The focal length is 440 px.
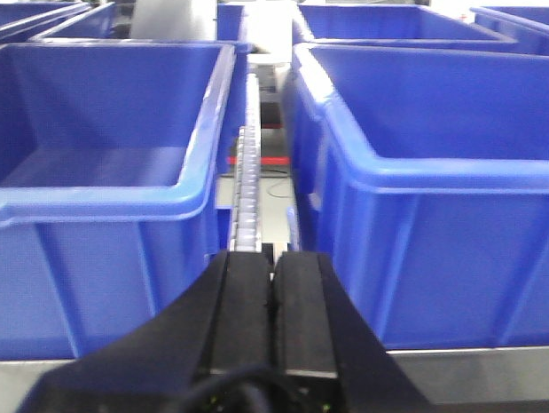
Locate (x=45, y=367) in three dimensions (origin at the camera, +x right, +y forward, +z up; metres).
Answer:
(-0.190, 0.369, -0.134)

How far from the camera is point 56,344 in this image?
0.341m

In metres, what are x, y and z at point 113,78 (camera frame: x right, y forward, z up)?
(-0.244, 0.654, 0.194)

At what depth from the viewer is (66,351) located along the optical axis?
1.146 feet

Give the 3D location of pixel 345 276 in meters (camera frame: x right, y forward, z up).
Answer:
(0.055, 0.344, -0.054)

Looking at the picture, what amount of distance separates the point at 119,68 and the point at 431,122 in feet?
1.505

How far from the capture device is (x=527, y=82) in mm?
596

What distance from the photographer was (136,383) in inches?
2.40

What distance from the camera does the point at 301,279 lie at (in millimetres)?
105

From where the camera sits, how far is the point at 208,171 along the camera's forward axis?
0.984 feet

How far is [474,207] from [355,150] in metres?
0.085

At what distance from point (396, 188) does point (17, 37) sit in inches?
26.48

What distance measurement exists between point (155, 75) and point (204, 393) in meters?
0.658

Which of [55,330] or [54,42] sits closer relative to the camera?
[55,330]

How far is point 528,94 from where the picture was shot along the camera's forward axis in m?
0.606

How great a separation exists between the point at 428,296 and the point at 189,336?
290 millimetres

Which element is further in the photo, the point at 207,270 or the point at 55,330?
the point at 55,330

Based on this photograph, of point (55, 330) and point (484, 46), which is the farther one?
point (484, 46)

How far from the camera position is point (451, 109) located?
614mm

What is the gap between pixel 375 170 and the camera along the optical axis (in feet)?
0.860

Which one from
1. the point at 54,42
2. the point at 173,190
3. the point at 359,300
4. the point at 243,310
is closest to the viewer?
the point at 243,310

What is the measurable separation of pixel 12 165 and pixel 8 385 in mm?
350

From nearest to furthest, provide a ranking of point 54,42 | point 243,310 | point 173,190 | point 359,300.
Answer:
point 243,310 → point 173,190 → point 359,300 → point 54,42
